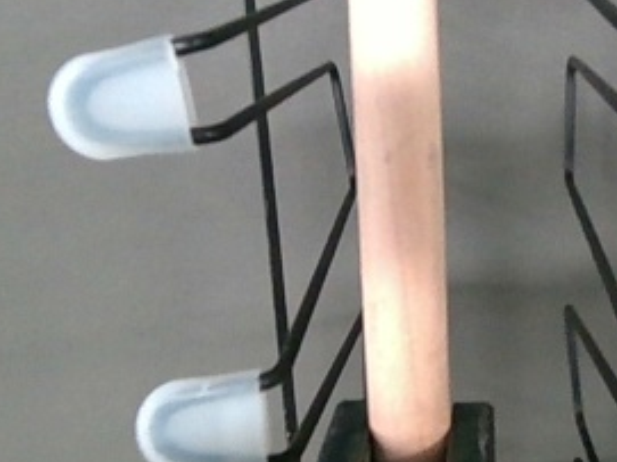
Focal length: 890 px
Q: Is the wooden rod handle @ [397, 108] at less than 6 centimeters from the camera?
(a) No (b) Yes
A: a
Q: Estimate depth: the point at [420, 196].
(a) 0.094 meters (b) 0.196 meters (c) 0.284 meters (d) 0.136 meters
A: d
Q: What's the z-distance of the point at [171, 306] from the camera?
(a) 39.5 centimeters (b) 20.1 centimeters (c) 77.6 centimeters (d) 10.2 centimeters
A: a
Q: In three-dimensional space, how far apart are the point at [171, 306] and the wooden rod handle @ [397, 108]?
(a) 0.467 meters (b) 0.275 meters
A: b
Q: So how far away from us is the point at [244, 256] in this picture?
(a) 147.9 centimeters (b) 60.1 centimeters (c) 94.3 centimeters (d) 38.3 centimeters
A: d
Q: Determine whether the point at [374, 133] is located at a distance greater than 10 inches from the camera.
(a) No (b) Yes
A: a
